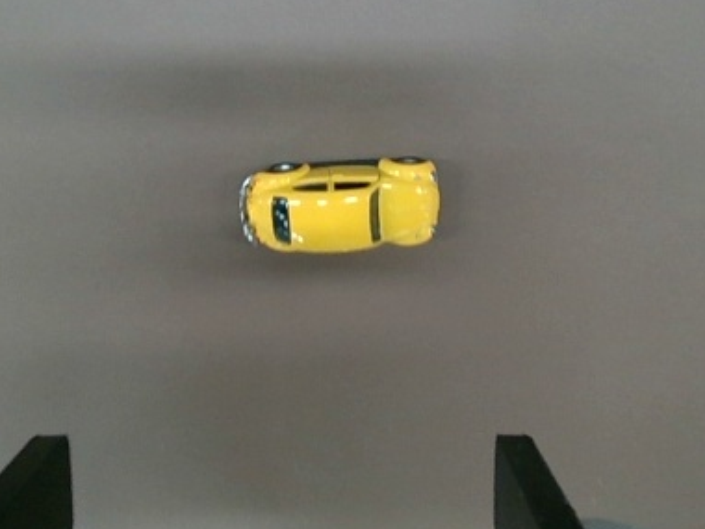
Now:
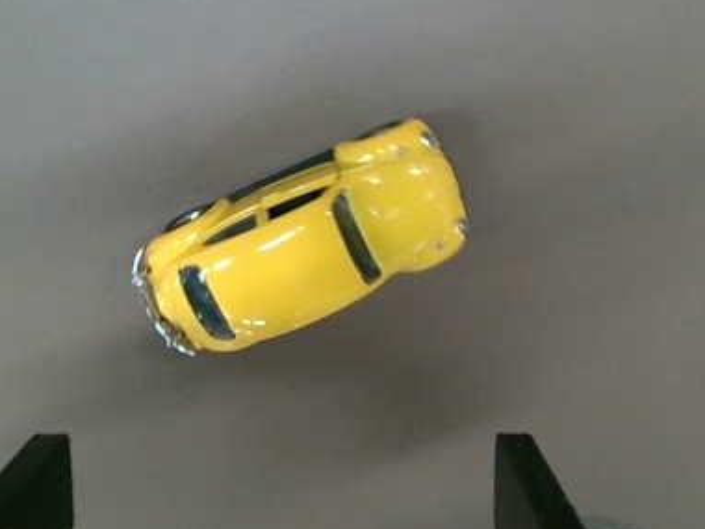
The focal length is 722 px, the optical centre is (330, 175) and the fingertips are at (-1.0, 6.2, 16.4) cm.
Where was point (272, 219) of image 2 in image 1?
[336, 190]
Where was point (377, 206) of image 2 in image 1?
[392, 204]
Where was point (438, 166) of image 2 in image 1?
[432, 192]
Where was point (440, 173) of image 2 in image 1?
[432, 196]
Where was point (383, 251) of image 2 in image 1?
[386, 228]
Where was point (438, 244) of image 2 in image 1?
[416, 234]
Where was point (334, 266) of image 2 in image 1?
[359, 227]
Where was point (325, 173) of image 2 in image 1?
[371, 173]
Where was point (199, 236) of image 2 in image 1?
[290, 182]
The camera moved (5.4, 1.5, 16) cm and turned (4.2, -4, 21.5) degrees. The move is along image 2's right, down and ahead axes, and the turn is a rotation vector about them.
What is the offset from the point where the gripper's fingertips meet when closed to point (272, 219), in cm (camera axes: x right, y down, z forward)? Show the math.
Same point in image 1: (336, 190)
Lens distortion: small
Corrected for the turn = (336, 190) rotated by (-4.2, 4, -21.5) degrees = (400, 229)
Parallax in x = 400 − 272 = 128 px
Pixels from centre = 400 − 330 = 70 px
Depth = (focal length × move right − pixels from centre × move ahead) / parallax = (722 × 5.4 − 70 × 16) / 128 = (3898.8 − 1120) / 128 = 2778.8 / 128 = 21.7 cm
Right of the camera = (x − centre x) × depth / focal length = (272 − 330) × 21.7 / 722 = -1.7 cm
Down from the camera = (y − centre y) × depth / focal length = (219 − 175) × 21.7 / 722 = 1.3 cm
Offset = (right, down, depth) − fingertips = (-1.7, 1.3, 21.7) − (-1.0, 6.2, 16.4) = (-0.7, -4.9, 5.3) cm
Would the fingertips close on that exact spot? no
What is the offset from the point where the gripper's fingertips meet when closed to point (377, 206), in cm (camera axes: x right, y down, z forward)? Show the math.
Same point in image 1: (392, 204)
Lens distortion: small
Corrected for the turn = (392, 204) rotated by (-4.2, 4, -21.5) degrees = (459, 222)
Parallax in x = 459 − 377 = 82 px
Pixels from centre = 459 − 330 = 129 px
Depth = (focal length × move right − pixels from centre × move ahead) / parallax = (722 × 5.4 − 129 × 16) / 82 = (3898.8 − 2064) / 82 = 1834.8 / 82 = 22.4 cm
Right of the camera = (x − centre x) × depth / focal length = (377 − 330) × 22.4 / 722 = 1.5 cm
Down from the camera = (y − centre y) × depth / focal length = (206 − 175) × 22.4 / 722 = 1.0 cm
Offset = (right, down, depth) − fingertips = (1.5, 1.0, 22.4) − (-1.0, 6.2, 16.4) = (2.5, -5.2, 6.0) cm
Would the fingertips close on that exact spot? no
